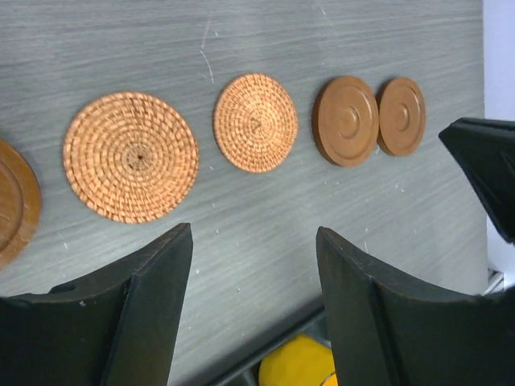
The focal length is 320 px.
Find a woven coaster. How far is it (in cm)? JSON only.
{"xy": [131, 149], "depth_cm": 25.7}
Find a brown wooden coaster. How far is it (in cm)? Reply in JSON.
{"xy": [20, 196], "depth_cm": 21.5}
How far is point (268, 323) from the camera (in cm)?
36.1
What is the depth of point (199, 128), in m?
0.29
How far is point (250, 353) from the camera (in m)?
0.35
